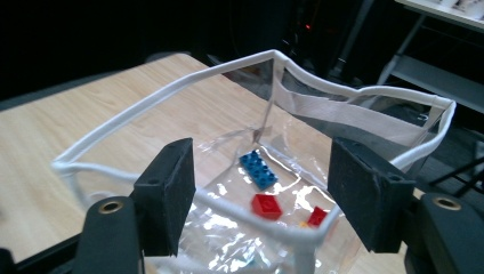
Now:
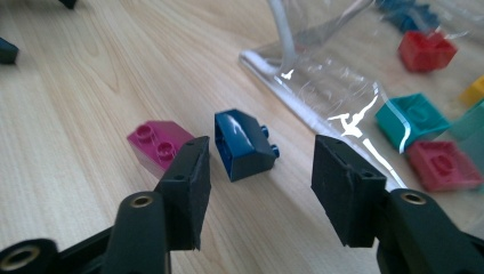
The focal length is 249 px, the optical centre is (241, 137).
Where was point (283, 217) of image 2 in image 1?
out of view
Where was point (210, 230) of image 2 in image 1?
out of view
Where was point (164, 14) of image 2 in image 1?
[73, 205]
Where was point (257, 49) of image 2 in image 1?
hidden
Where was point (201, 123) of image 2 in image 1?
out of view
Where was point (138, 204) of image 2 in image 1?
on the gripper
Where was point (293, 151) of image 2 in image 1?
out of view
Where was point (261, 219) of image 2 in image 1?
out of view
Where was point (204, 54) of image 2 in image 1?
hidden
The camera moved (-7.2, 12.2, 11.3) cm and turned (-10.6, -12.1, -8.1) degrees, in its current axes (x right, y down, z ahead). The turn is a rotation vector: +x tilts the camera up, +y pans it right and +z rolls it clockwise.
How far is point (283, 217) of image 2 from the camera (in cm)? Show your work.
Match in image 1: out of view, so can't triangulate
Estimated depth ≈ 14.5 cm
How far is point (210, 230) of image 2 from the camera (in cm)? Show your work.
Match in image 1: out of view, so can't triangulate
Estimated depth ≈ 13.8 cm
